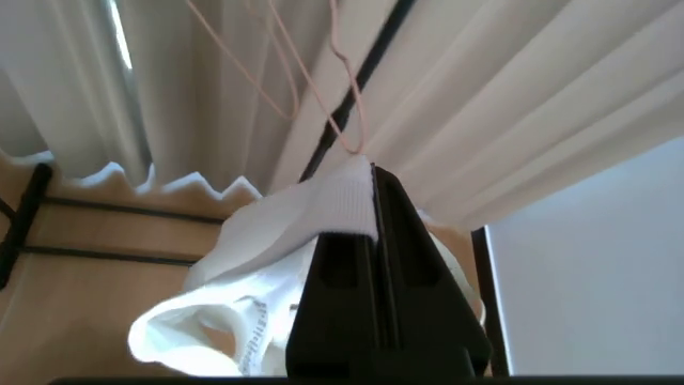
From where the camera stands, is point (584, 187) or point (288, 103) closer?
point (288, 103)

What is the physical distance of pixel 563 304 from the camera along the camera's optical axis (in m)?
1.191

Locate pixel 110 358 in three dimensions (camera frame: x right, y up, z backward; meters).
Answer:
(-0.679, -0.483, -1.006)

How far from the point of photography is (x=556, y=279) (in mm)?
1228

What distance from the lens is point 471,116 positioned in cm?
88.9

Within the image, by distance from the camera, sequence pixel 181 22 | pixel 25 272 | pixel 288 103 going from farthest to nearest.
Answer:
pixel 25 272 > pixel 288 103 > pixel 181 22

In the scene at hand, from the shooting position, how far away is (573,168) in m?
1.139

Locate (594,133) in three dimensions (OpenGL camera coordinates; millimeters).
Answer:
(715, 173, -970)

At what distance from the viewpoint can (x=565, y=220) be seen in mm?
1226

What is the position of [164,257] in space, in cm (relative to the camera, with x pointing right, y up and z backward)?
(-60.2, -21.4, -117.1)

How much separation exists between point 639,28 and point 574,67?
0.117 m

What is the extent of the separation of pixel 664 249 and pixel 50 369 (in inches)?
68.23

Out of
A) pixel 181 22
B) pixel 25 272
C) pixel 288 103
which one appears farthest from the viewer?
pixel 25 272

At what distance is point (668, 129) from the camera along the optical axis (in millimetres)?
924

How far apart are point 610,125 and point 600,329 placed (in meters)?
0.629

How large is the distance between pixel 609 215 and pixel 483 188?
388 mm

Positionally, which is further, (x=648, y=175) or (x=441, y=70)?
(x=648, y=175)

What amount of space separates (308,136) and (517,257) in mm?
985

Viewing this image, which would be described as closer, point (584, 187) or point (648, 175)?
point (648, 175)

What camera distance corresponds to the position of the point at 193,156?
115.6 centimetres

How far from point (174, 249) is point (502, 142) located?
111.5 centimetres

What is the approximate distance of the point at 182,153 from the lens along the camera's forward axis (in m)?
1.106

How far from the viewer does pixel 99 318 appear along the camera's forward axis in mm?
1038
